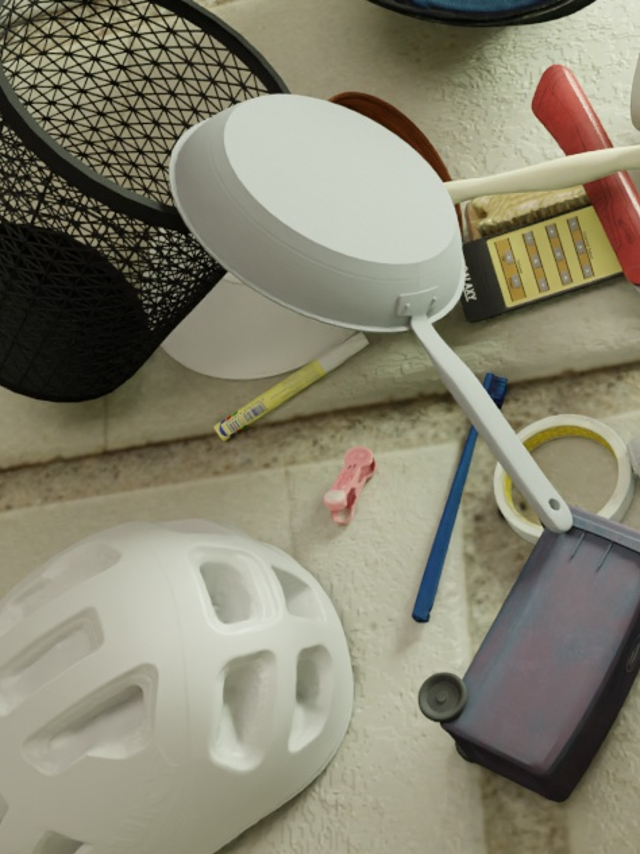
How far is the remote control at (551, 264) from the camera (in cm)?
90.5
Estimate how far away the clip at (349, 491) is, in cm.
87.4
